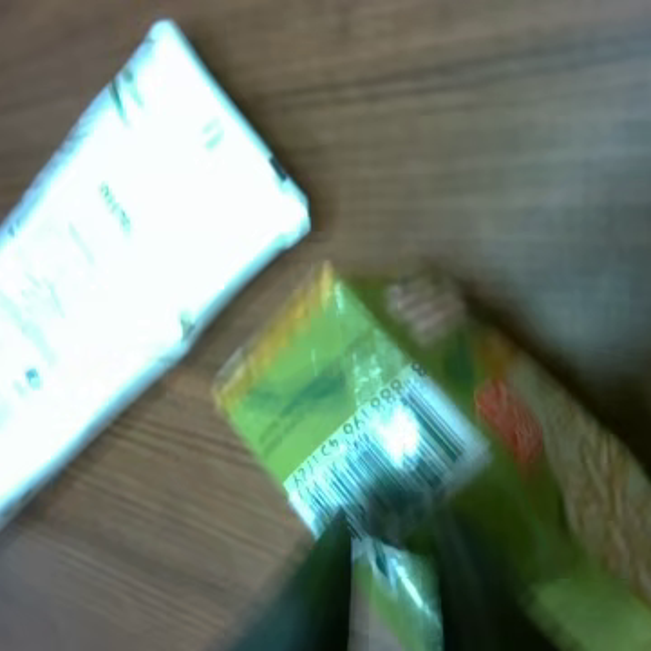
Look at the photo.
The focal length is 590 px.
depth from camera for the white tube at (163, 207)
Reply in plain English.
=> 16.0 centimetres.
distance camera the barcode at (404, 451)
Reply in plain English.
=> I'd estimate 9.6 centimetres.
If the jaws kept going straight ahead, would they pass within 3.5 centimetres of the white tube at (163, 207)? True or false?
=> false
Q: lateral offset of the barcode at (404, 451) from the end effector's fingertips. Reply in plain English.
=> About 0.2 centimetres right.
